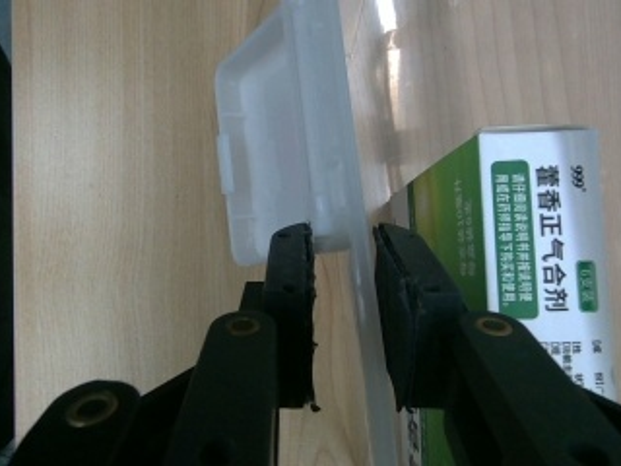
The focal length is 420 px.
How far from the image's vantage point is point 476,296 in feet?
0.323

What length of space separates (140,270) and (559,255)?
16.4 centimetres

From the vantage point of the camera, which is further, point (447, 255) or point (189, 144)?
point (189, 144)

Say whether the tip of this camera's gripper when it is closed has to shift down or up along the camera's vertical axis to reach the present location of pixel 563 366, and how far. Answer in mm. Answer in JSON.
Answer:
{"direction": "down", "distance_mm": 24}

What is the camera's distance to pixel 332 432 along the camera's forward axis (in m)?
0.185

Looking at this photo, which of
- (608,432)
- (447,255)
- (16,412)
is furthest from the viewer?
(16,412)

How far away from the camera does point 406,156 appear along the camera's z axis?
0.647 feet

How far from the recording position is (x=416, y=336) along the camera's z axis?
7.4 cm

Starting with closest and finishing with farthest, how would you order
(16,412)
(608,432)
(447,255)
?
(608,432) → (447,255) → (16,412)

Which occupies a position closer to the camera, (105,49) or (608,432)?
(608,432)

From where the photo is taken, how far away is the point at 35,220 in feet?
0.626

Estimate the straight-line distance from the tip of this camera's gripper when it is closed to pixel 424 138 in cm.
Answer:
10.9

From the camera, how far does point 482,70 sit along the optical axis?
7.92 inches

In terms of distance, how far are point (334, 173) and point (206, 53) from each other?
148mm

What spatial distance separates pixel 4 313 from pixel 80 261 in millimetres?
105

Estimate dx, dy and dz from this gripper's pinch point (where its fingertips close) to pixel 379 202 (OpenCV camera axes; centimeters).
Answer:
(2.4, -2.0, 8.3)

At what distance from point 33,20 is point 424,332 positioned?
231 mm

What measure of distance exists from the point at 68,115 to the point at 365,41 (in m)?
0.145

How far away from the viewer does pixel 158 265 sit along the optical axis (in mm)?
190

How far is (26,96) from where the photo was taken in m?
0.196

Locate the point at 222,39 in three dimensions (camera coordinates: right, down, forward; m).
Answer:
(-0.042, -0.093, 0.201)

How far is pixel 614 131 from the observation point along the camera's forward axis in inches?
7.86

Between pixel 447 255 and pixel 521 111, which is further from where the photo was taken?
pixel 521 111

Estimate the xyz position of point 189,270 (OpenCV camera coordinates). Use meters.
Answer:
(-0.055, 0.017, 0.190)

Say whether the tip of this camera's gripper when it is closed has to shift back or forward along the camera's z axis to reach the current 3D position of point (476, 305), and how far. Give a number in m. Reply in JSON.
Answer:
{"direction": "back", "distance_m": 0.018}

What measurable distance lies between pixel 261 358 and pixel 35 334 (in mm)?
172

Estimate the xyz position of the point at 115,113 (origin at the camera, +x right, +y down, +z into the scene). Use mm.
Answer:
(-92, -56, 196)
